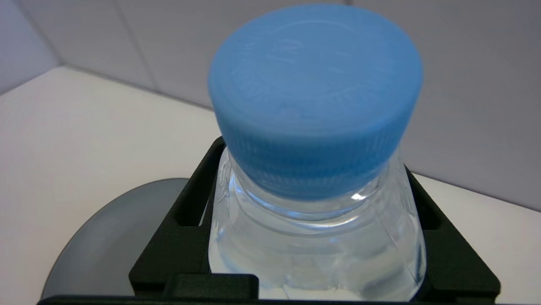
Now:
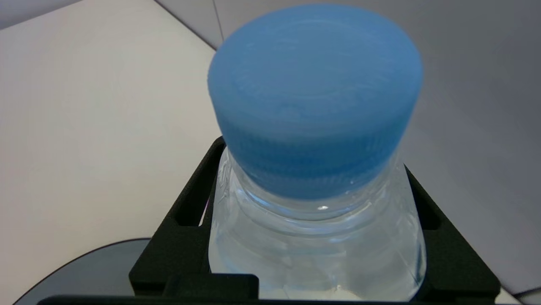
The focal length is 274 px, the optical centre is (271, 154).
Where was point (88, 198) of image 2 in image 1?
[84, 198]
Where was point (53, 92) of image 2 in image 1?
[16, 151]
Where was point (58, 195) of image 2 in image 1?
[59, 203]
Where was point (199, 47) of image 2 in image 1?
[131, 94]
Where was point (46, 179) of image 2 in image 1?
[43, 199]
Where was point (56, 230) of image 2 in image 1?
[68, 220]
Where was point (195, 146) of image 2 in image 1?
[151, 149]
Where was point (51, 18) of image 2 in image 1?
out of view
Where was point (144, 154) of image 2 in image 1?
[115, 164]
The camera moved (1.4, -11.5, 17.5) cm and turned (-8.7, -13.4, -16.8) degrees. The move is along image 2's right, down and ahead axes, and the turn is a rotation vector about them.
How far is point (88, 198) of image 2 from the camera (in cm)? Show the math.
Match in image 1: (84, 198)
Lens distortion: small
With the camera's turn undone = (84, 198) rotated by (8.7, 13.4, 16.8) degrees = (167, 113)
Disparity in y = 113 − 198 = -85 px
Pixels from centre = 113 − 154 = -41 px
Depth = (focal length × move down − pixels from centre × move ahead) ÷ disparity = (274 × (-11.5) − (-41) × 17.5) ÷ (-85) = (-3151 − (-717.5)) ÷ (-85) = -2433.5 ÷ (-85) = 28.6 cm
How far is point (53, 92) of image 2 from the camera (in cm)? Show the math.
Match in image 1: (16, 151)
Lens distortion: small
With the camera's turn undone = (16, 151) rotated by (8.7, 13.4, 16.8) degrees = (125, 57)
Disparity in x = 125 − 53 = 72 px
Pixels from centre = 125 − 271 = -146 px
Depth = (focal length × move right − pixels from centre × move ahead) ÷ disparity = (274 × 1.4 − (-146) × 17.5) ÷ 72 = (383.6 − (-2555)) ÷ 72 = 2938.6 ÷ 72 = 40.8 cm
